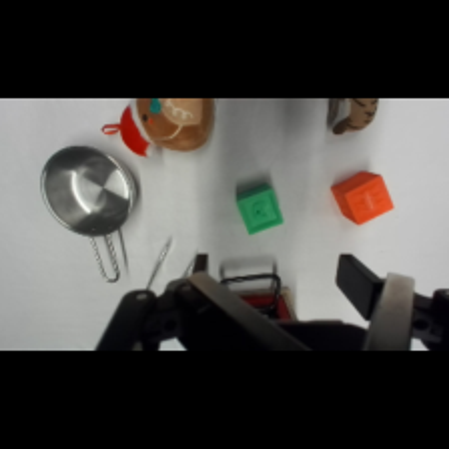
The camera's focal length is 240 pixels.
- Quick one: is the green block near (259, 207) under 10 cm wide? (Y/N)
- Y.
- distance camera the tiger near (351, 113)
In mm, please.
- Approximately 307 mm.
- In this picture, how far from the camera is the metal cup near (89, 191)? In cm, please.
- Approximately 39.7 cm.
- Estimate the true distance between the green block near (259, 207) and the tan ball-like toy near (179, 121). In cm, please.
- Approximately 15.8 cm.
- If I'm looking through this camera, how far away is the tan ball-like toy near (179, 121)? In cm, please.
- Approximately 29.2 cm.
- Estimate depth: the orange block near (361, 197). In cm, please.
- Approximately 33.8 cm.
